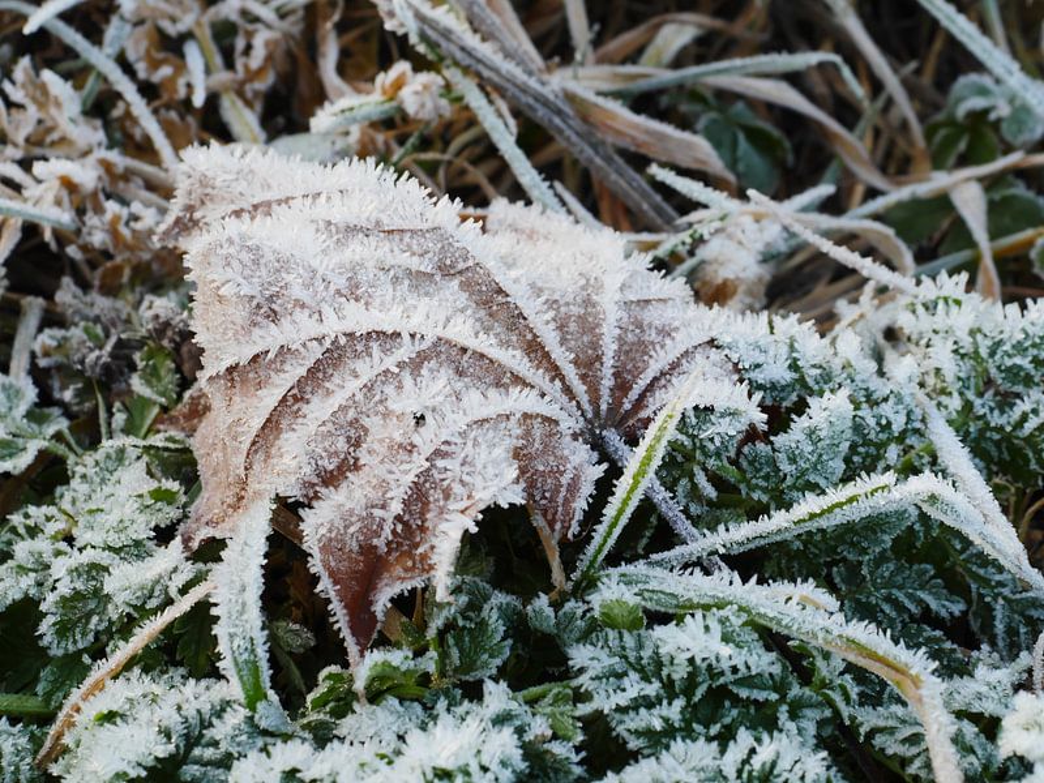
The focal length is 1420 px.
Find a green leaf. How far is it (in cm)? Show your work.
Position in the image: (747, 145)
Endpoints: (710, 110), (778, 176)
Size in pixels = sqrt((778 - 710)^2 + (176 - 110)^2) = 95 px
Actual size ≈ 1.6 cm
Depth = focal length * actual size / size in pixels = 1420 * 1.6 / 95 = 23.9 cm
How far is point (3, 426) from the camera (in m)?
0.188
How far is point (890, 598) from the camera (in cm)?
17.0
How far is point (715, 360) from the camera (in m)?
0.177
